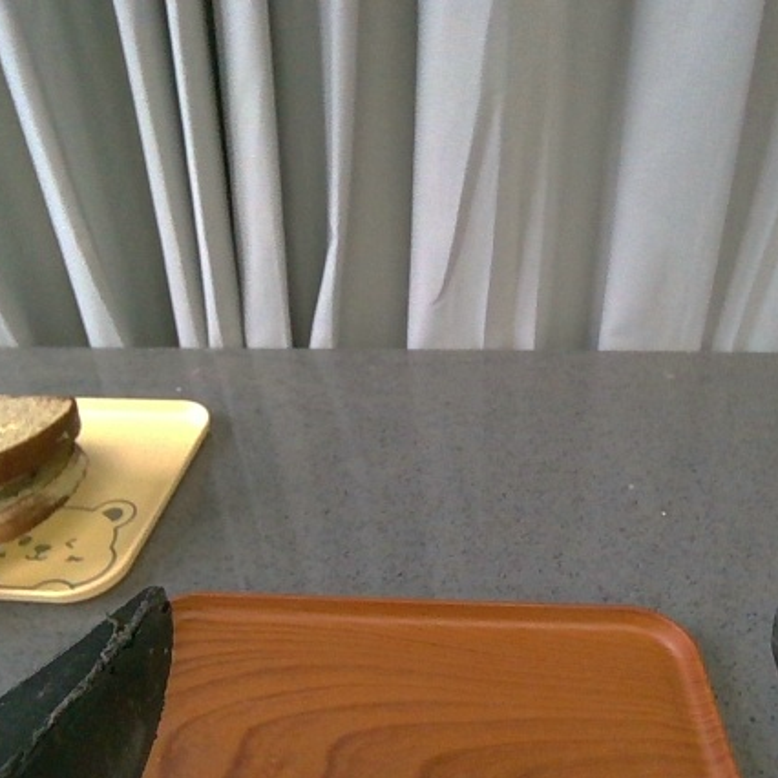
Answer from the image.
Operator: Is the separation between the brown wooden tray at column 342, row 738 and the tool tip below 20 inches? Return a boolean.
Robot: True
